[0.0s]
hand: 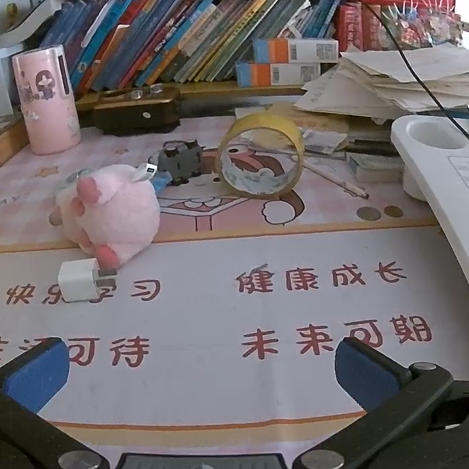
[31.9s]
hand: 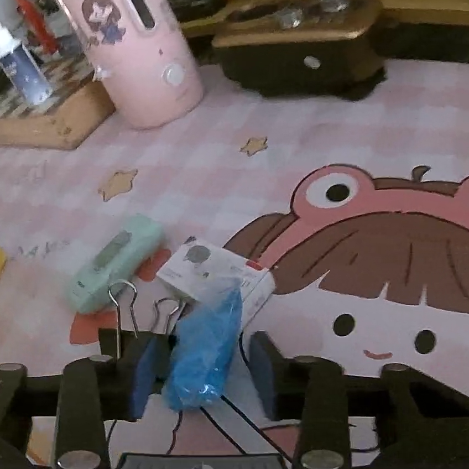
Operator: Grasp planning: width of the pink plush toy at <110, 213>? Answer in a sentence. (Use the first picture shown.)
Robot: Measured across, the pink plush toy at <110, 213> comes to 9cm.
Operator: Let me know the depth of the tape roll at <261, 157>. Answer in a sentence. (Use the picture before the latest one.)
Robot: The z-distance from the camera to the tape roll at <261, 157> is 52cm.
